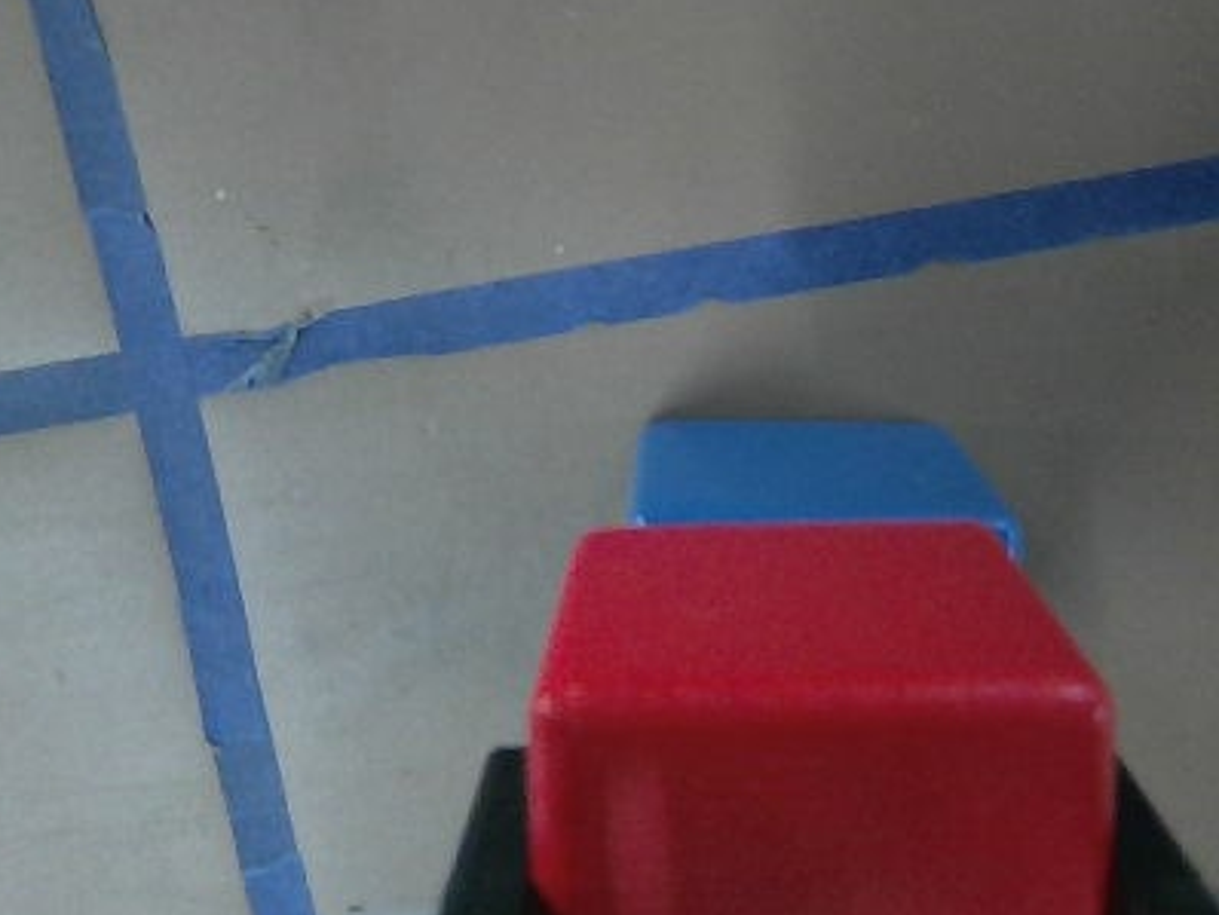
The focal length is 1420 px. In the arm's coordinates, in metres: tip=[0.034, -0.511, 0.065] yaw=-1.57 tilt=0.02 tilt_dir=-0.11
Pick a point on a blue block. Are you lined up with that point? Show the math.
Blue block: at (709, 472)
Where the gripper would land: (797, 818)
Gap right in the image: about -0.008 m
Gap up in the image: about 0.031 m
Image right, in the arm's axes = (cos(yaw), sin(yaw)) = (cos(-1.57), sin(-1.57)) = (0.001, -1.000)
Image up, in the arm's axes = (-sin(yaw), cos(yaw)) = (1.000, 0.001)
Move = gap right * image right + gap up * image up = -0.008 * (0.001, -1.000) + 0.031 * (1.000, 0.001) = (0.031, 0.008) m
Goal = tip + move = (0.034, -0.511) + (0.031, 0.008) = (0.065, -0.503) m
Length of the move = sqrt(0.031^2 + 0.008^2) = 0.032 m
Lined up (within 0.02 m)? 0.032 >= 0.02, so no
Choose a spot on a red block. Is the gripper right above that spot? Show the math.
Red block: at (825, 742)
Where the gripper would land: (797, 818)
Gap right in the image: about 0.000 m
Gap up in the image: about 0.026 m
Image right, in the arm's axes = (cos(yaw), sin(yaw)) = (cos(-1.57), sin(-1.57)) = (0.001, -1.000)
Image up, in the arm's axes = (-sin(yaw), cos(yaw)) = (1.000, 0.001)
Move = gap right * image right + gap up * image up = 0.000 * (0.001, -1.000) + 0.026 * (1.000, 0.001) = (0.026, 0.000) m
Goal = tip + move = (0.034, -0.511) + (0.026, 0.000) = (0.060, -0.511) m
Length of the move = sqrt(0.026^2 + 0.000^2) = 0.026 m
Lined up (within 0.02 m)? 0.026 >= 0.02, so no
